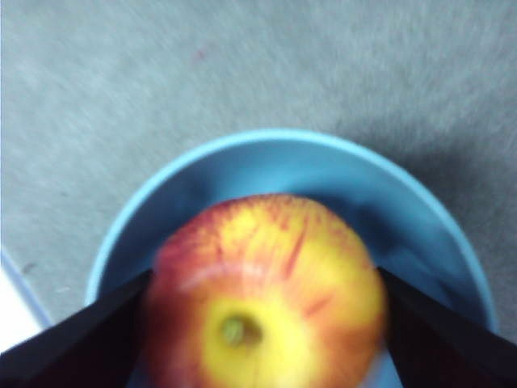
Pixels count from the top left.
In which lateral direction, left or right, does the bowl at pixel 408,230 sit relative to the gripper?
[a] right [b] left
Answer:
[a]
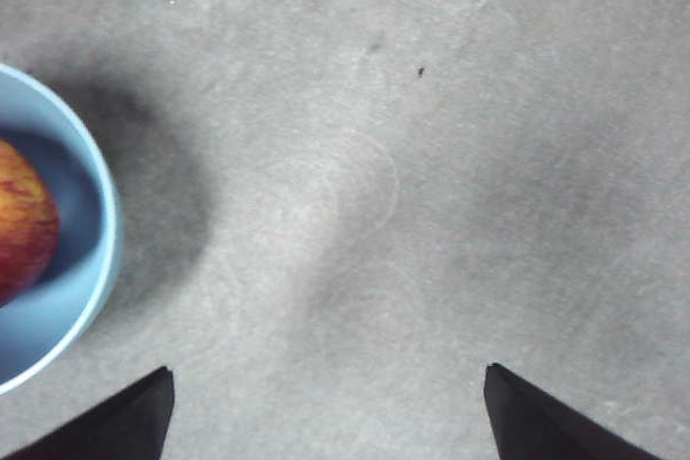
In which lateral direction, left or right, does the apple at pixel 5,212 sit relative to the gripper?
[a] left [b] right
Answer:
[a]
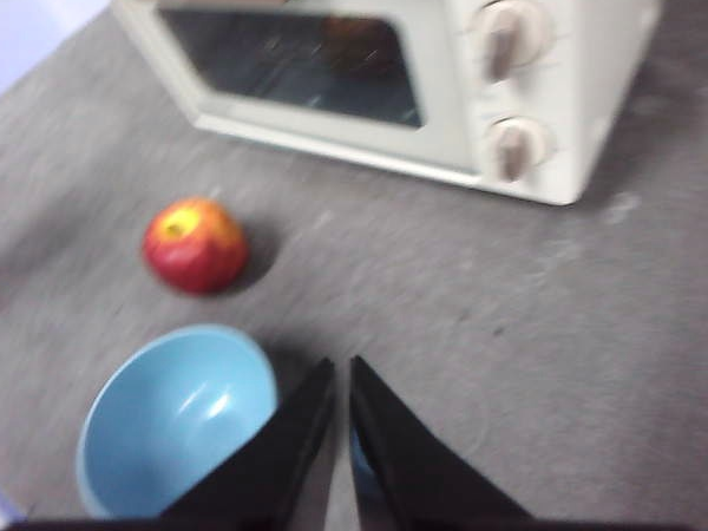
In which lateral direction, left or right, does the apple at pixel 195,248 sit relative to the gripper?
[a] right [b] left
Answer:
[b]
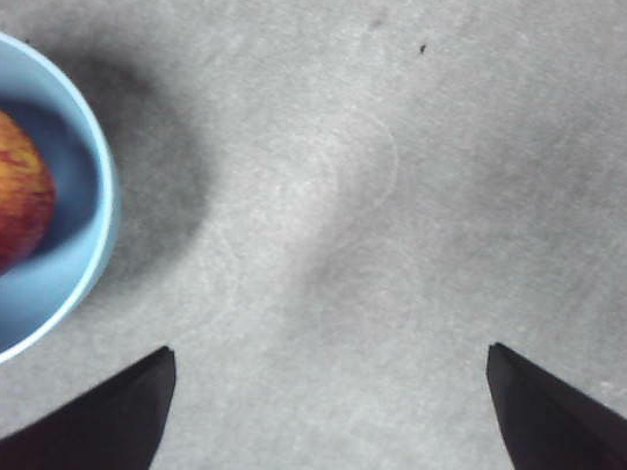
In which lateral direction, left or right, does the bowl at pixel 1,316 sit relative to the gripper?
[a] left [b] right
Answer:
[a]
